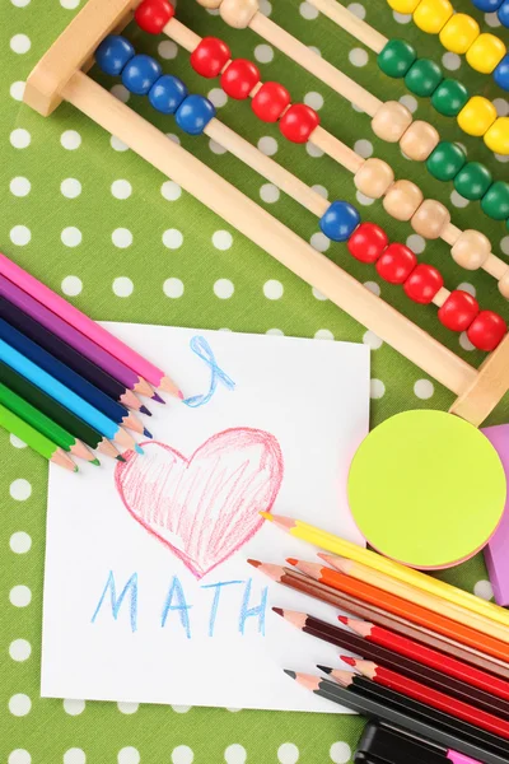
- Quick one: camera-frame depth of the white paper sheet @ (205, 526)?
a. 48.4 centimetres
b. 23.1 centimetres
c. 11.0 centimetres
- a
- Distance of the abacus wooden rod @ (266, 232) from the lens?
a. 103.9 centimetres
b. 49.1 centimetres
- b
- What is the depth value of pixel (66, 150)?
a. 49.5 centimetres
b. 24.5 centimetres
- a
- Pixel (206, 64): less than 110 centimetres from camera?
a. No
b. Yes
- b
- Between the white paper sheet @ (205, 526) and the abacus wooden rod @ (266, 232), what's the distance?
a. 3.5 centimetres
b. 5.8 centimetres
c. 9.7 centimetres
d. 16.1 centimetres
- c
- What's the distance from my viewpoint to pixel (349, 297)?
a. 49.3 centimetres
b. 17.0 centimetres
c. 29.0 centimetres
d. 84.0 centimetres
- a
